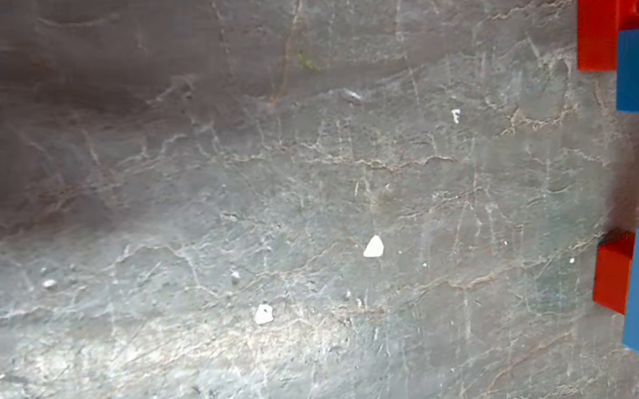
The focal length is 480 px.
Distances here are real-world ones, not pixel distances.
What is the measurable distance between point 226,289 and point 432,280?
9.0cm

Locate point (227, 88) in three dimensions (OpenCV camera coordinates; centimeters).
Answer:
(-2.8, -3.2, 15.1)

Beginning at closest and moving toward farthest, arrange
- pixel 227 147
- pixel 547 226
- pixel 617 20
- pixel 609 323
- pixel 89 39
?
pixel 89 39
pixel 227 147
pixel 617 20
pixel 547 226
pixel 609 323

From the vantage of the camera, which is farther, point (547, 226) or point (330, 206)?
point (547, 226)

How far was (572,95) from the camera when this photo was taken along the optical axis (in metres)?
0.221

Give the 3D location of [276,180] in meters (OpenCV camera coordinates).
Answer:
(-0.014, -0.006, 0.164)

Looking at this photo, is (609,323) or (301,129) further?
(609,323)

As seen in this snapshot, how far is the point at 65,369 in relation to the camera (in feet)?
0.480

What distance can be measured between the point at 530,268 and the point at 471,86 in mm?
95

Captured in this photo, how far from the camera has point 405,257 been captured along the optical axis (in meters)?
0.195

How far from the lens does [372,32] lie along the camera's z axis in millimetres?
168

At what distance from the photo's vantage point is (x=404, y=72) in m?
0.178

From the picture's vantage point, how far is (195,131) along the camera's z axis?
14.9cm

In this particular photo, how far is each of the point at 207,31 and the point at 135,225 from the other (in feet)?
0.188

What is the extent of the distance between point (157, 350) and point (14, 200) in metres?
0.059

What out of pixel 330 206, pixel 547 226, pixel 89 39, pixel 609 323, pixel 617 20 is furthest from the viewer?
pixel 609 323

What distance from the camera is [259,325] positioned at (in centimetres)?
17.2

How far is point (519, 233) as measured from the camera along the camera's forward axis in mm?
224

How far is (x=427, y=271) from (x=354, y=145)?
6.4 centimetres

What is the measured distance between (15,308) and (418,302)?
0.468ft

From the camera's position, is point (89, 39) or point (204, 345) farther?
point (204, 345)

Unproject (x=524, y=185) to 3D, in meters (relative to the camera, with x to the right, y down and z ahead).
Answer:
(0.095, -0.006, 0.219)

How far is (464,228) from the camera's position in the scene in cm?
20.7
